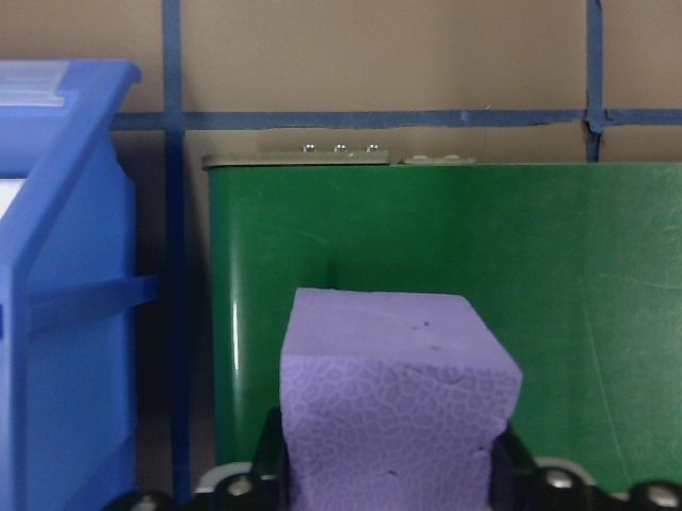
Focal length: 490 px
### What's nearer the camera in this picture, the spot at pixel x=442, y=193 or the spot at pixel x=443, y=86?
the spot at pixel x=442, y=193

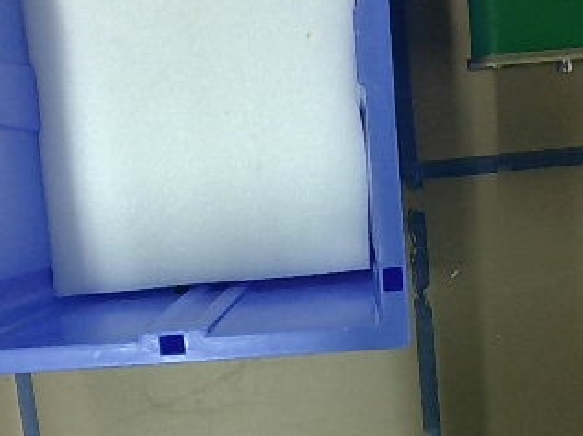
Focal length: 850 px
### What's nearer the camera in this picture, the spot at pixel x=576, y=326 or the spot at pixel x=532, y=41?
the spot at pixel x=532, y=41

